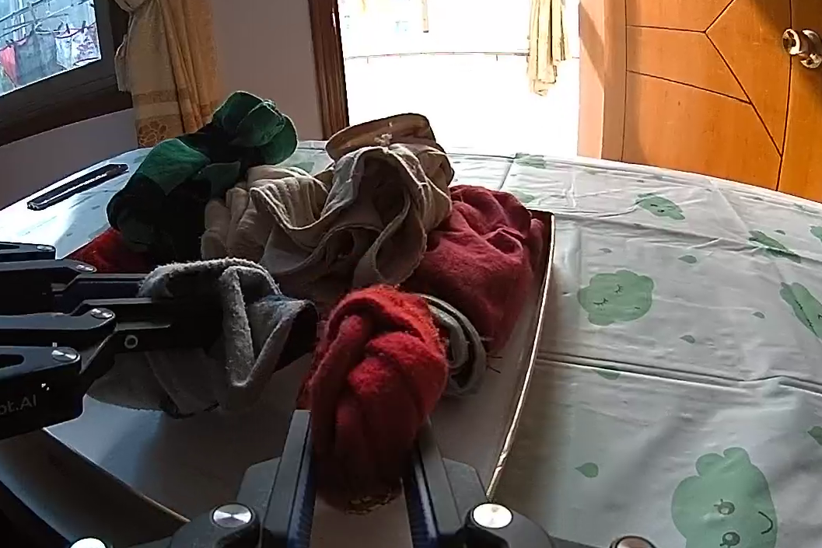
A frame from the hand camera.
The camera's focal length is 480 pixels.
Operator: Is a red roll in the frame? (yes/no)
Robot: yes
